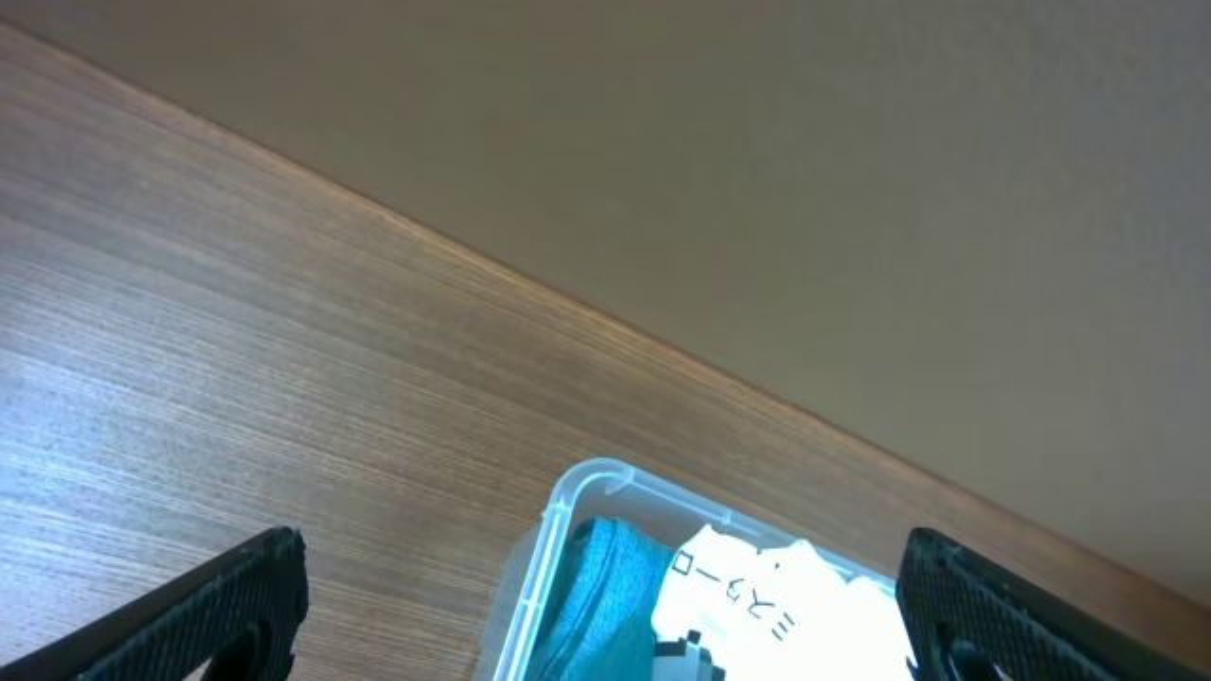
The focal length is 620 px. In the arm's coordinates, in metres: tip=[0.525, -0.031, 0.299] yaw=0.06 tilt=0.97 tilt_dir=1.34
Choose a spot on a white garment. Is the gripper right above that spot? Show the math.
White garment: at (759, 606)
Where the gripper would land: (395, 615)
Error right in the picture ≈ 0.150 m
Error up in the picture ≈ 0.003 m
Picture right, in the arm's axes = (cos(yaw), sin(yaw)) = (cos(0.06), sin(0.06)) = (0.998, 0.060)
Picture up, in the arm's axes = (-sin(yaw), cos(yaw)) = (-0.060, 0.998)
Move = error right * picture right + error up * picture up = 0.150 * (0.998, 0.060) + 0.003 * (-0.060, 0.998) = (0.150, 0.012) m
Goal = tip + move = (0.525, -0.031) + (0.150, 0.012) = (0.675, -0.019) m
Length of the move = sqrt(0.150^2 + 0.012^2) = 0.150 m
Lined up (within 0.02 m)? 0.150 >= 0.02, so no
